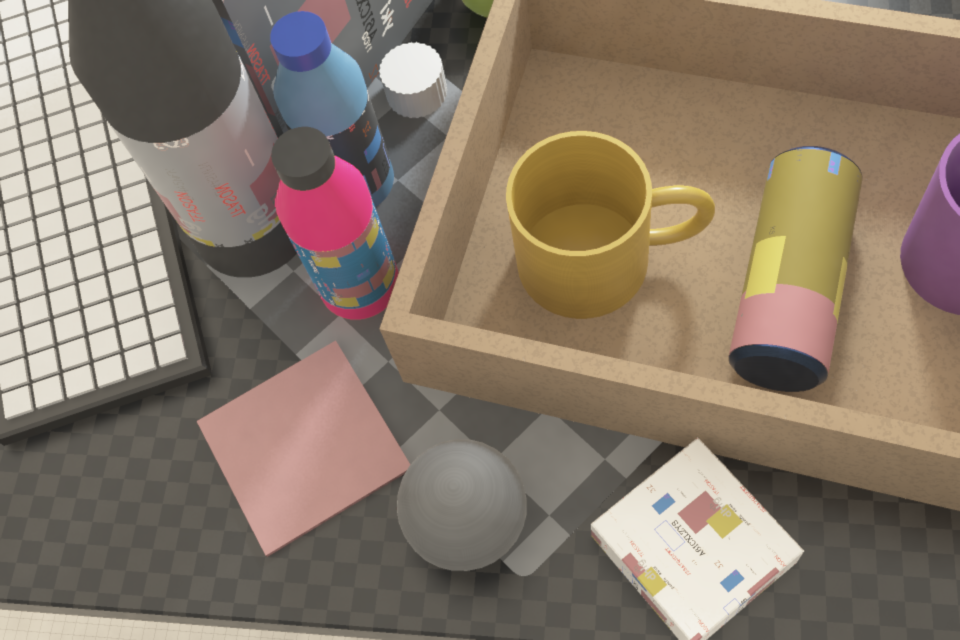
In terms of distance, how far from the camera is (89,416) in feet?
2.225

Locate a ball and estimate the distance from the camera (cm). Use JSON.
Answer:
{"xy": [461, 505], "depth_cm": 56.4}

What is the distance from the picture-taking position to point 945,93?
683 mm

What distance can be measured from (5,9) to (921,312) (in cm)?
64.6

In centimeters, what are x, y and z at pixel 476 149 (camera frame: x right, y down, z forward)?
(-0.2, -10.1, 67.0)

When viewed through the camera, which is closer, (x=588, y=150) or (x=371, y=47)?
(x=588, y=150)

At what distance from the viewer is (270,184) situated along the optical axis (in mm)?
648

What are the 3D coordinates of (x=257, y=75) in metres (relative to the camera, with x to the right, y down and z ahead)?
(-0.126, -0.138, 0.642)

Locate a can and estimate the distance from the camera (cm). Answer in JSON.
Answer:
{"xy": [796, 270], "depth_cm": 61.0}

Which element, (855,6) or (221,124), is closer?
(221,124)

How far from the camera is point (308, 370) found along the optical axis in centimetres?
67.4

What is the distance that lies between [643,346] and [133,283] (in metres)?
0.312

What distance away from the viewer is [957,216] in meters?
0.575

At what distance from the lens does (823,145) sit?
27.62 inches

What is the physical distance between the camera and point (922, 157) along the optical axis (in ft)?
2.266

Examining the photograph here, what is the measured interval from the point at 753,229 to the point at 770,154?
0.055 metres

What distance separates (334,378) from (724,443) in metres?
0.228

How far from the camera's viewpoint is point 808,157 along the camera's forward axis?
2.097 ft

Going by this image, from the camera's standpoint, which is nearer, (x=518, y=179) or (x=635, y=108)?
(x=518, y=179)
